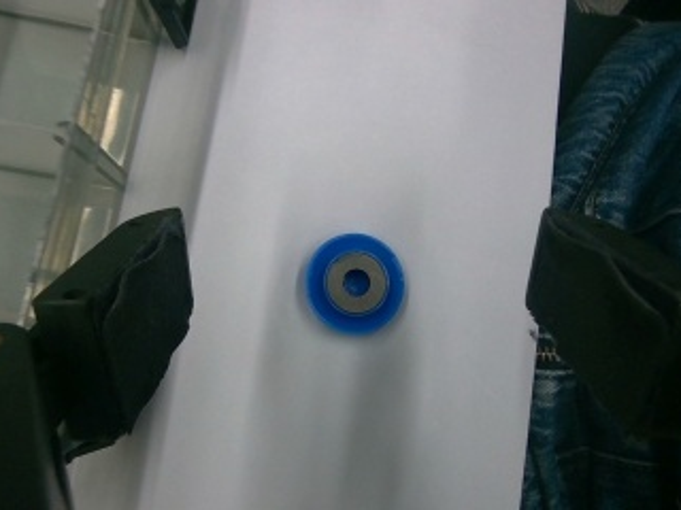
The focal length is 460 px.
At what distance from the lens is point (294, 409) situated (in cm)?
13.6

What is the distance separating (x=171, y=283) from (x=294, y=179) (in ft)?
0.215

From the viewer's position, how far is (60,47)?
14.2 centimetres

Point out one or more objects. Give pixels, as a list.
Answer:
- ring (358, 283)

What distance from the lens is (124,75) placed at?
14.2 centimetres

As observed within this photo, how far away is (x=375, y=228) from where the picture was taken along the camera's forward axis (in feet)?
0.479

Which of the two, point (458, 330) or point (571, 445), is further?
point (571, 445)

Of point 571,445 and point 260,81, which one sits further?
point 571,445

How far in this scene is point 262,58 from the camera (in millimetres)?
150

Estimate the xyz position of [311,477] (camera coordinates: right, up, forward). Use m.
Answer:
(-0.008, -0.065, 0.134)

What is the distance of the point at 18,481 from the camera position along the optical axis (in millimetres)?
45

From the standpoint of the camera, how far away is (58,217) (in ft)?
0.323

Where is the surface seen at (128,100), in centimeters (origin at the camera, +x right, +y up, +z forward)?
(-6.5, 4.8, 14.0)

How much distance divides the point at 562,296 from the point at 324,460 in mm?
84

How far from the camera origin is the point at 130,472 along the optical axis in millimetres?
129

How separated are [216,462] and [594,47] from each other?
0.298 meters

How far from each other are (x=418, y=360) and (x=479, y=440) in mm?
31

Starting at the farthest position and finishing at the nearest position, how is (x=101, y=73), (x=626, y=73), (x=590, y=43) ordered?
(x=590, y=43)
(x=626, y=73)
(x=101, y=73)
